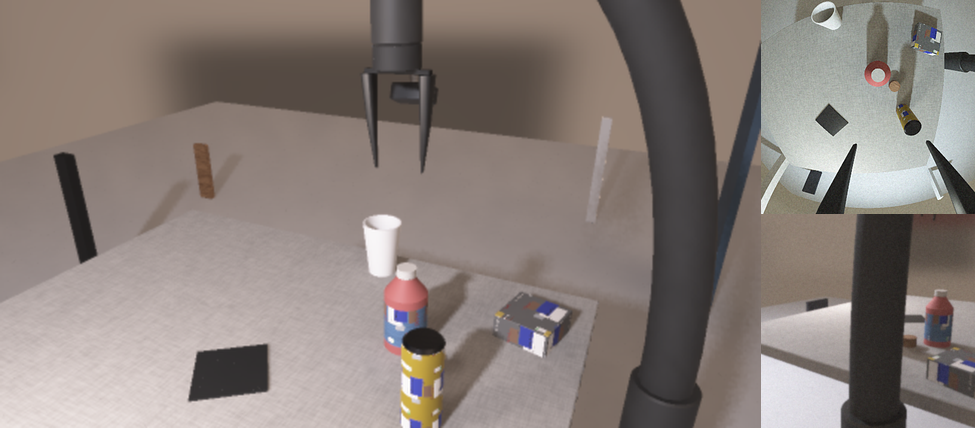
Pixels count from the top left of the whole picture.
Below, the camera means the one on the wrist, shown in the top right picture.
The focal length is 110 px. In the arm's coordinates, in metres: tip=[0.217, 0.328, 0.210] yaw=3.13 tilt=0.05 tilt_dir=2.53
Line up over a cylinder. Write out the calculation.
Cylinder: at (894, 86)
Spot straight below the gripper: (879, 83)
Offset right in the picture: about 0.050 m
Offset up in the picture: about -0.005 m
Picture right, in the arm's axes = (cos(yaw), sin(yaw)) = (cos(3.13), sin(3.13)) = (-1.000, 0.012)
Picture up, in the arm's axes = (-sin(yaw), cos(yaw)) = (-0.012, -1.000)
Move = offset right * picture right + offset up * picture up = 0.050 * (-1.000, 0.012) + (-0.005) * (-0.012, -1.000) = (-0.050, 0.006) m
New position = tip + move = (0.217, 0.328) + (-0.050, 0.006) = (0.167, 0.334) m
Distance to move = sqrt((-0.050)^2 + 0.006^2) = 0.050 m
Lined up already (within 0.02 m)? 0.050 >= 0.02, so no
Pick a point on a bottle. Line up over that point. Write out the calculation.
Bottle: at (877, 74)
Spot straight below the gripper: (879, 83)
Offset right in the picture: about -0.007 m
Offset up in the picture: about 0.046 m
Picture right, in the arm's axes = (cos(yaw), sin(yaw)) = (cos(3.13), sin(3.13)) = (-1.000, 0.012)
Picture up, in the arm's axes = (-sin(yaw), cos(yaw)) = (-0.012, -1.000)
Move = offset right * picture right + offset up * picture up = -0.007 * (-1.000, 0.012) + 0.046 * (-0.012, -1.000) = (0.006, -0.046) m
New position = tip + move = (0.217, 0.328) + (0.006, -0.046) = (0.223, 0.282) m
Distance to move = sqrt(0.006^2 + (-0.046)^2) = 0.046 m
Lined up already (within 0.02 m)? 0.046 >= 0.02, so no
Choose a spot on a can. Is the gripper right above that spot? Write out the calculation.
Can: at (908, 120)
Spot straight below the gripper: (879, 83)
Offset right in the picture: about 0.074 m
Offset up in the picture: about -0.080 m
Picture right, in the arm's axes = (cos(yaw), sin(yaw)) = (cos(3.13), sin(3.13)) = (-1.000, 0.012)
Picture up, in the arm's axes = (-sin(yaw), cos(yaw)) = (-0.012, -1.000)
Move = offset right * picture right + offset up * picture up = 0.074 * (-1.000, 0.012) + (-0.080) * (-0.012, -1.000) = (-0.073, 0.081) m
New position = tip + move = (0.217, 0.328) + (-0.073, 0.081) = (0.144, 0.409) m
Distance to move = sqrt((-0.073)^2 + 0.081^2) = 0.109 m
Lined up (within 0.02 m)? 0.109 >= 0.02, so no
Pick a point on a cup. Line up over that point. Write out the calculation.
Cup: at (825, 14)
Spot straight below the gripper: (879, 83)
Offset right in the picture: about -0.166 m
Offset up in the picture: about 0.255 m
Picture right, in the arm's axes = (cos(yaw), sin(yaw)) = (cos(3.13), sin(3.13)) = (-1.000, 0.012)
Picture up, in the arm's axes = (-sin(yaw), cos(yaw)) = (-0.012, -1.000)
Move = offset right * picture right + offset up * picture up = -0.166 * (-1.000, 0.012) + 0.255 * (-0.012, -1.000) = (0.163, -0.257) m
New position = tip + move = (0.217, 0.328) + (0.163, -0.257) = (0.380, 0.071) m
Distance to move = sqrt(0.163^2 + (-0.257)^2) = 0.304 m
Lined up already (within 0.02 m)? 0.304 >= 0.02, so no
